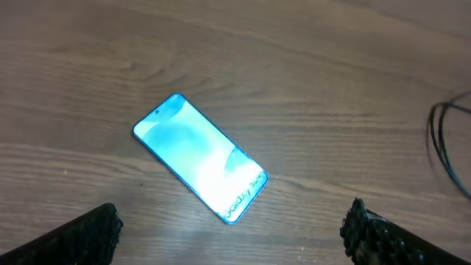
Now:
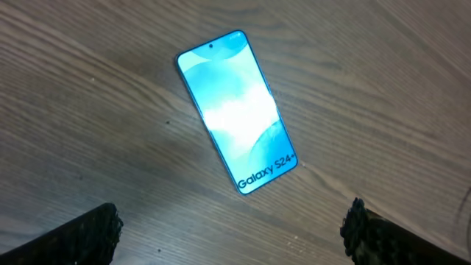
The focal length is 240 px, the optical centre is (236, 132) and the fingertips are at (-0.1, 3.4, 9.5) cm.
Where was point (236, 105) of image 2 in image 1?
[192, 148]
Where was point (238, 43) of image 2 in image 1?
[178, 102]
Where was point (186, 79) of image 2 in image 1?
[146, 143]
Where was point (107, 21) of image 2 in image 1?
[68, 123]
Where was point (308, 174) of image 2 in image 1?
[283, 183]
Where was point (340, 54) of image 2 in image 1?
[262, 83]
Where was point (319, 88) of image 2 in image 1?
[258, 113]
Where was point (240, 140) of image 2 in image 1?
[208, 176]
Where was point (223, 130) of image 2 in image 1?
[191, 173]
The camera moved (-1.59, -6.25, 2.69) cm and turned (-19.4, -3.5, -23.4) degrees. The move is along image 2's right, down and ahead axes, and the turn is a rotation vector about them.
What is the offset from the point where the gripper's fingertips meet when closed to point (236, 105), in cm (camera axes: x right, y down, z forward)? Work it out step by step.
Same point in image 1: (192, 148)
Lens distortion: small
Without the rotation = (192, 148) rotated by (19.4, 3.5, 23.4) degrees = (219, 51)
Shift in y = 51 - 105 = -54 px
Pixels from centre = 51 - 132 = -81 px
Depth = (focal length * move down - pixels from centre * move ahead) / shift = (240 * (-6.25) - (-81) * 2.69) / (-54) = (-1500 - (-217.89)) / (-54) = -1282.11 / (-54) = 23.7 cm
Right of the camera = (x - centre x) * depth / focal length = (236 - 236) * 23.7 / 240 = 0.0 cm
Down from the camera = (y - centre y) * depth / focal length = (105 - 132) * 23.7 / 240 = -2.7 cm
Offset = (right, down, depth) - fingertips = (0.0, -2.7, 23.7) - (-0.1, 3.4, 9.5) = (0.1, -6.1, 14.2) cm
Between the fingers? no
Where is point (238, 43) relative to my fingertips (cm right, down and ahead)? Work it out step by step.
Same point in image 1: (178, 102)
Lens distortion: small
Without the rotation = (178, 102) rotated by (19.4, 3.5, 23.4) degrees = (223, -6)
Shift in y = -6 - 43 = -49 px
Pixels from centre = -6 - 132 = -138 px
Depth = (focal length * move down - pixels from centre * move ahead) / shift = (240 * (-6.25) - (-138) * 2.69) / (-49) = (-1500 - (-371.22)) / (-49) = -1128.78 / (-49) = 23.0 cm
Right of the camera = (x - centre x) * depth / focal length = (238 - 236) * 23.0 / 240 = 0.2 cm
Down from the camera = (y - centre y) * depth / focal length = (43 - 132) * 23.0 / 240 = -8.5 cm
Offset = (right, down, depth) - fingertips = (0.2, -8.5, 23.0) - (-0.1, 3.4, 9.5) = (0.3, -11.9, 13.5) cm
Between the fingers? no
